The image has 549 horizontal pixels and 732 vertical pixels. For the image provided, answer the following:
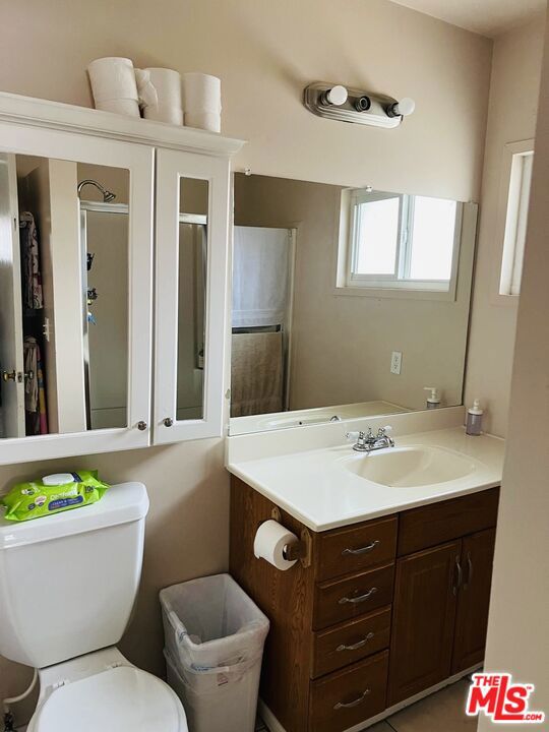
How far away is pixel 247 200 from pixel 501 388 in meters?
1.37

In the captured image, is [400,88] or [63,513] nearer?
[63,513]

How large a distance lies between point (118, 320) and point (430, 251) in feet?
4.63

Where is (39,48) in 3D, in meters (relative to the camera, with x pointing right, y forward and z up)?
(-0.63, 1.45, 0.85)

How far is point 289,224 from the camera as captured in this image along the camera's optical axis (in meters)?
1.91

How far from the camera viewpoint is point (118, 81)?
146 cm

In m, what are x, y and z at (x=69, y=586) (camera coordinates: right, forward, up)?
(-0.56, 1.48, -0.60)

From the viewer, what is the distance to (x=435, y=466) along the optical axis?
2123 mm

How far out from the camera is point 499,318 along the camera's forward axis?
2.34m

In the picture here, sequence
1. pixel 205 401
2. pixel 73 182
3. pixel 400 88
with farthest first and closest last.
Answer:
1. pixel 400 88
2. pixel 205 401
3. pixel 73 182

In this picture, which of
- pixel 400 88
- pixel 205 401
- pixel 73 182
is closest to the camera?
pixel 73 182

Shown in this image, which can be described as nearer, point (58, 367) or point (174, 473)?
point (58, 367)

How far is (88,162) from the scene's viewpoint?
1.40 metres

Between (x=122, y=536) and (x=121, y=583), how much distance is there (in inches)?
5.6

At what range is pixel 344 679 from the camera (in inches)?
64.0

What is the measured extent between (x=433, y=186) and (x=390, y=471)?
3.87 feet

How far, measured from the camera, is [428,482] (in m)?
2.09

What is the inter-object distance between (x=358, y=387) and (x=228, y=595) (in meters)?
0.94

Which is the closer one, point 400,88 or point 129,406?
point 129,406

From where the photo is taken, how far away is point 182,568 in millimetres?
1896

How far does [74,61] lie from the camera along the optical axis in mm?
1496

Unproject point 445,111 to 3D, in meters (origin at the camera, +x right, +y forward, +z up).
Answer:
(0.70, 2.20, 1.04)

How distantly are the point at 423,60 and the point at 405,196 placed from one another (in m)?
0.52
